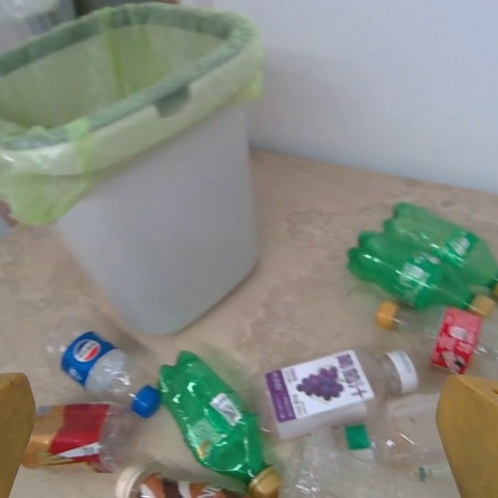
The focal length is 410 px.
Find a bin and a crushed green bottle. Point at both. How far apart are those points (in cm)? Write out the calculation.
Bin: pixel (172, 228), depth ~ 38.7 cm
Crushed green bottle: pixel (209, 415), depth ~ 39.2 cm
Gap in the image plane ~ 18.3 cm
Depth gap = 39.2 - 38.7 = 0.5 cm
Total distance = sqrt(gap in the image plane**2 + depth gap**2) = sqrt(18.3**2 + 0.5**2) = 18.3 cm
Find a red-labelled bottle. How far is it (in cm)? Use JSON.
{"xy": [455, 340], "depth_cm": 38.1}
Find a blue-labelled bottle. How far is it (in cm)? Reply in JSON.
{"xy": [100, 363], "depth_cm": 43.4}
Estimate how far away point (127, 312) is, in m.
0.467
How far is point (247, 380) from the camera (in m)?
0.451
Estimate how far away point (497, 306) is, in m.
0.458
